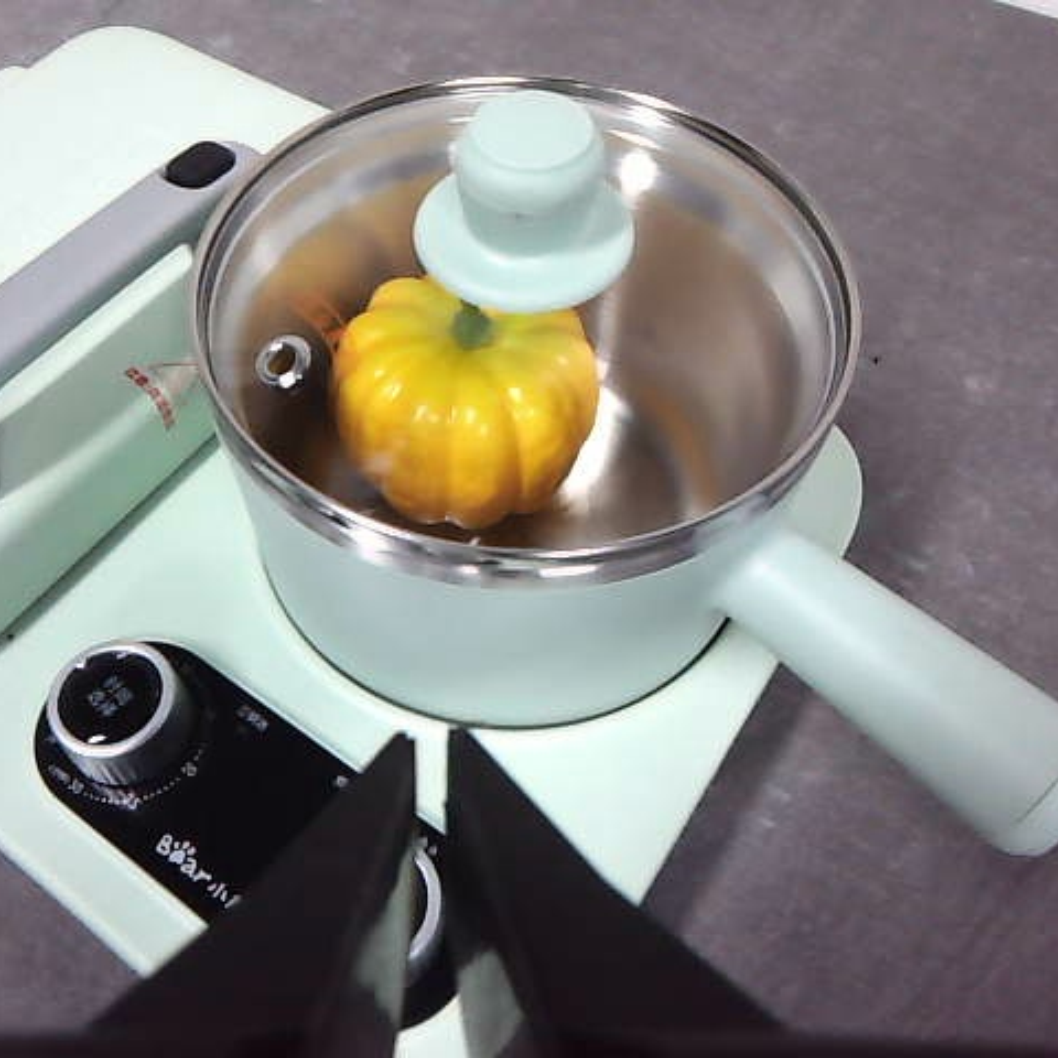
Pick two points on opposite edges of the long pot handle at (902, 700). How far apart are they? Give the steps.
True size ≈ 2.8 cm
Endpoints: (871, 737), (955, 638)
Size in the image = √((955 - 871)² + (737 - 638)²) = 130 px
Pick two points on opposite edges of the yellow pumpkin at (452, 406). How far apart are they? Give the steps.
True size ≈ 7.4 cm
Endpoints: (334, 381), (586, 435)
Size in the image = √((586 - 334)² + (435 - 381)²) = 258 px
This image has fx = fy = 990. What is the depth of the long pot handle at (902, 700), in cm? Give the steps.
Depth = focal length × true size / size in the image = 990 × 2.8 / 130 = 21.3 cm
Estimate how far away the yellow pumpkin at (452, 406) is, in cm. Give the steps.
Depth = focal length × true size / size in the image = 990 × 7.4 / 258 = 28.4 cm
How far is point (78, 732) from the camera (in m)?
0.25
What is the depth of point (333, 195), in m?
0.28
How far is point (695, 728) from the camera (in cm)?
27.2
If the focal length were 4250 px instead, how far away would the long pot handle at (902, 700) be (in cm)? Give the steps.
Depth = focal length × true size / size in the image = 4250 × 2.8 / 130 = 91.5 cm
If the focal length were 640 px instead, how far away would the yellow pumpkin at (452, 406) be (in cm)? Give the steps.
Depth = focal length × true size / size in the image = 640 × 7.4 / 258 = 18.4 cm
